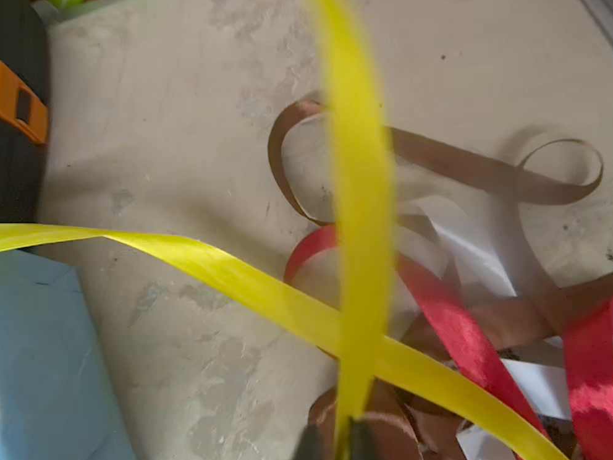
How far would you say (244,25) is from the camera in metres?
0.32

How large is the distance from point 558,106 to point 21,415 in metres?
0.32

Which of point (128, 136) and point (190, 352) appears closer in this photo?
point (190, 352)

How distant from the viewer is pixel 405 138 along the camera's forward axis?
0.852ft

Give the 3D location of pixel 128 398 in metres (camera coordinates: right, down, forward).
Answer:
(-0.099, 0.088, 0.246)

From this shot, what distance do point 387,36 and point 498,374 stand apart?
219 millimetres

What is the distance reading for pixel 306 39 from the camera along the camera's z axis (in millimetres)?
305

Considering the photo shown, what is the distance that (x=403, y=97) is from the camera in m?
0.27

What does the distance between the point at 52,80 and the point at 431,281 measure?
0.33 m

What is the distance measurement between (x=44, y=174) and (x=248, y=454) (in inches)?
9.14

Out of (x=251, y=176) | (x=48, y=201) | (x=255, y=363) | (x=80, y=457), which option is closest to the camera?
(x=80, y=457)

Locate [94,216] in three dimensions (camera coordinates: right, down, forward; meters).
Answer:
(-0.142, -0.009, 0.291)

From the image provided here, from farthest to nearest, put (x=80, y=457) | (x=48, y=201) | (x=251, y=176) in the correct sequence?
(x=48, y=201) > (x=251, y=176) > (x=80, y=457)

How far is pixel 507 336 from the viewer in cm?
20.2

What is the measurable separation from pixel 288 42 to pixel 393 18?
79 mm

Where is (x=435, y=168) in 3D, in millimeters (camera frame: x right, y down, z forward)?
(80, -36, 250)

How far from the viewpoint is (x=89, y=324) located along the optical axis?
0.26 metres

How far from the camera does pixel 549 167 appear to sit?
237mm

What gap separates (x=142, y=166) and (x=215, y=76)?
0.08 metres

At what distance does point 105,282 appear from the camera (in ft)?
0.90

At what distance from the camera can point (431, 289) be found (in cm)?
21.0

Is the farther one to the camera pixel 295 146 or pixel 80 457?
pixel 295 146
